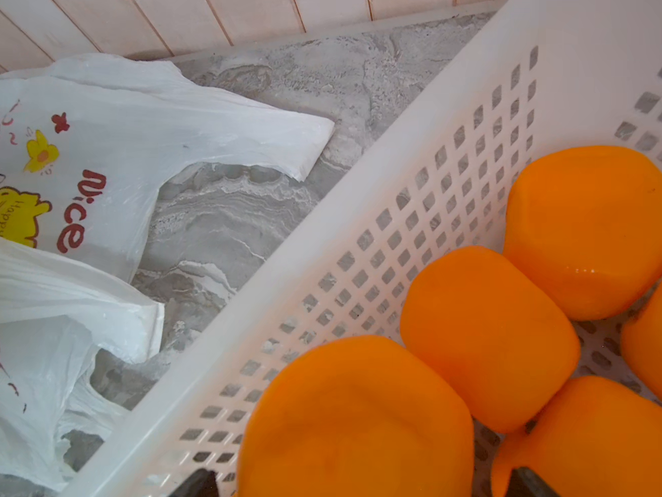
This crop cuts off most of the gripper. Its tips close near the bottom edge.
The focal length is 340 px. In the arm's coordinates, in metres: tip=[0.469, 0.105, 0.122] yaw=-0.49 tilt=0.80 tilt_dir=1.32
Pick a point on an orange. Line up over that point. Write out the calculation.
Orange: pixel (356, 426)
Where the gripper would land: (367, 488)
Gap right in the image ≈ -0.003 m
Gap up in the image ≈ 0.016 m
Image right, in the arm's axes = (cos(yaw), sin(yaw)) = (cos(-0.49), sin(-0.49)) = (0.882, -0.471)
Image up, in the arm's axes = (-sin(yaw), cos(yaw)) = (0.471, 0.882)
Move = gap right × image right + gap up × image up = -0.003 × (0.882, -0.471) + 0.016 × (0.471, 0.882) = (0.005, 0.016) m
Goal = tip + move = (0.469, 0.105) + (0.005, 0.016) = (0.474, 0.121) m
Length of the move = √(0.005² + 0.016²) = 0.017 m
Lined up to begin with (within 0.02 m)? 0.017 < 0.02, so yes
